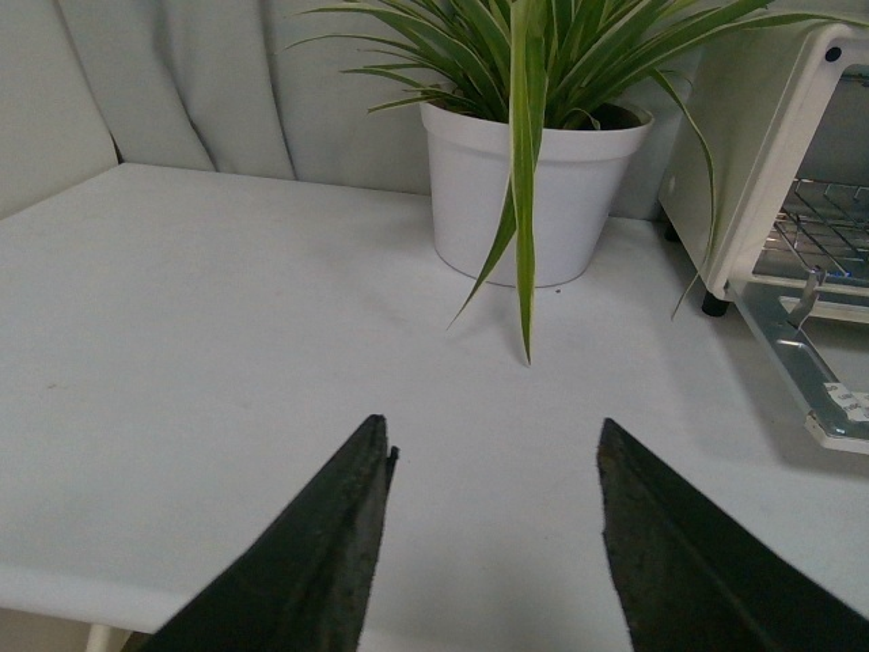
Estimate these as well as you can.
**lateral offset of the oven seen at x=780, y=95 from the gripper fingers, in centimetres? Roughly is fine.**
Centering the tool tip on the oven seen at x=780, y=95 calls for a sideways translation of 20 cm right.

**Is the oven seen at x=780, y=95 beyond where the jaws end up after a 12 cm advance along their pointing direction? Write 1 for yes and 0 for no.**
1

**How much up or down, in tool terms, separates the jaws' aim from the oven seen at x=780, y=95, in centimetres? Roughly is fine.**
In the tool frame, the up-or-down offset from the tool line to the oven seen at x=780, y=95 is 3 cm up.

